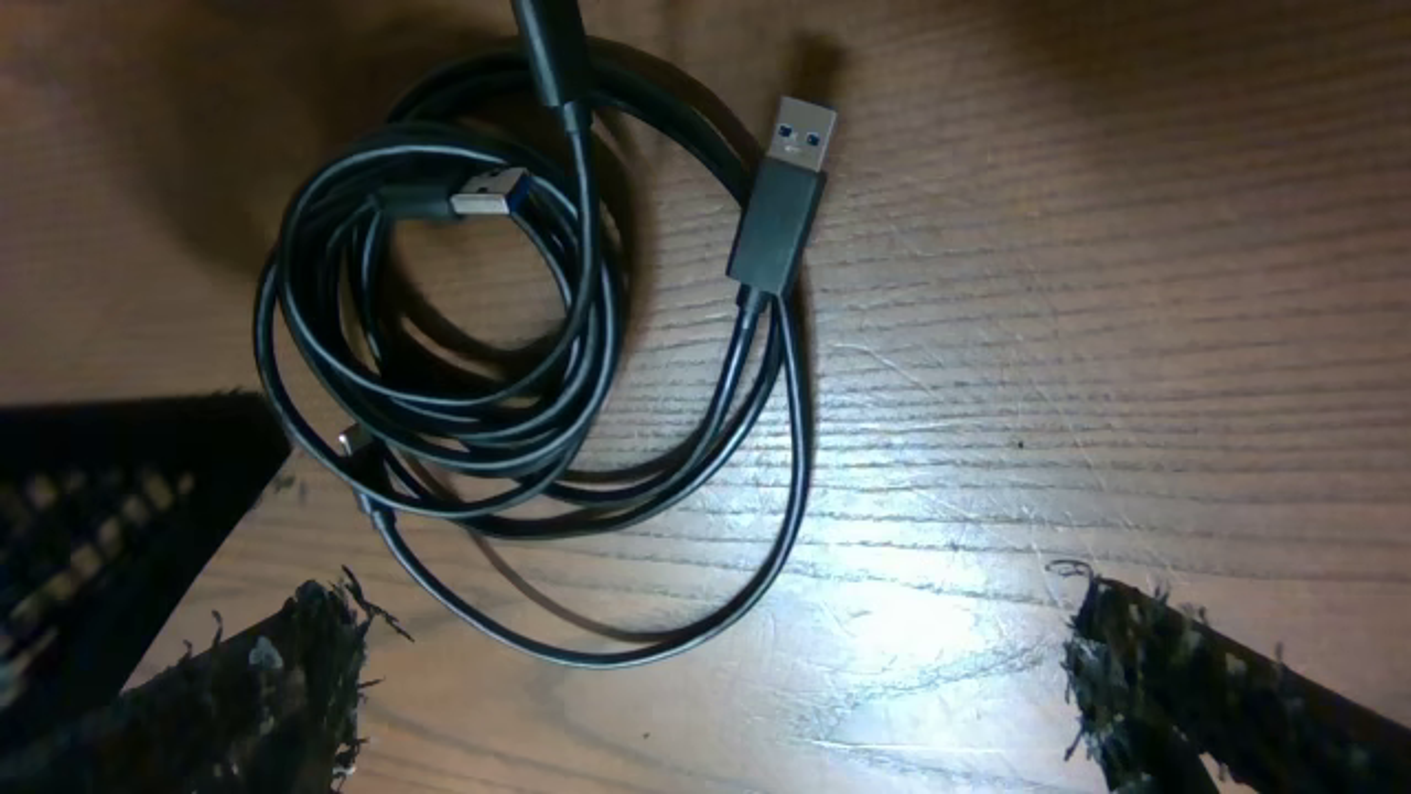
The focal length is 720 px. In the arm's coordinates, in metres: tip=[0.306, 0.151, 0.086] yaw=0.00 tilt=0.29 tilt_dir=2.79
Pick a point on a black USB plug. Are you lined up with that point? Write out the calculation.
Black USB plug: at (772, 239)
Where the gripper would land: (802, 416)
Error right in the image ≈ -0.005 m
Error up in the image ≈ 0.046 m
Image right, in the arm's axes = (cos(yaw), sin(yaw)) = (cos(0.00), sin(0.00)) = (1.000, 0.000)
Image up, in the arm's axes = (-sin(yaw), cos(yaw)) = (0.000, 1.000)
Move = error right · image right + error up · image up = -0.005 · (1.000, 0.000) + 0.046 · (0.000, 1.000) = (-0.005, 0.046) m
Target = tip + move = (0.306, 0.151) + (-0.005, 0.046) = (0.301, 0.197) m
Distance to move = √((-0.005)² + 0.046²) = 0.046 m
Lined up (within 0.02 m)? 0.046 ≥ 0.02, so no
